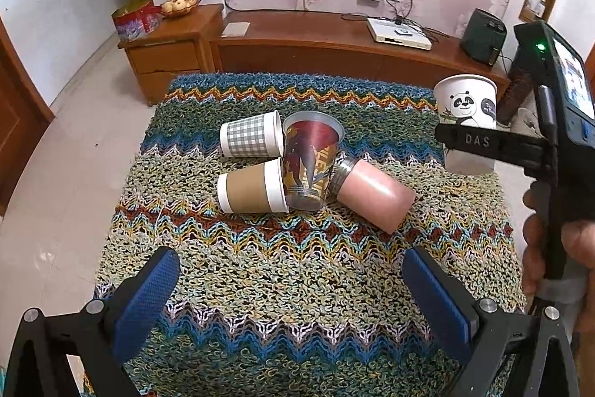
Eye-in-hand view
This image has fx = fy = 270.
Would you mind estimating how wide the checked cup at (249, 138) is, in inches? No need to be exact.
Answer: Somewhere near 2 inches.
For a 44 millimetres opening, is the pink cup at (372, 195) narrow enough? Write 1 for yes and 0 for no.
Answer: 0
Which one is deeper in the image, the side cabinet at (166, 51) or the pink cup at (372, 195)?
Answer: It would be the side cabinet.
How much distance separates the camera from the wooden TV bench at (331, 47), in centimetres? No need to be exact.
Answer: 119 centimetres.
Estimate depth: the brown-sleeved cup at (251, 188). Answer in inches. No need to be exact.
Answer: I'd estimate 12 inches.
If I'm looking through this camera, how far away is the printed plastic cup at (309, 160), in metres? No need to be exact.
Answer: 0.33 metres, roughly.
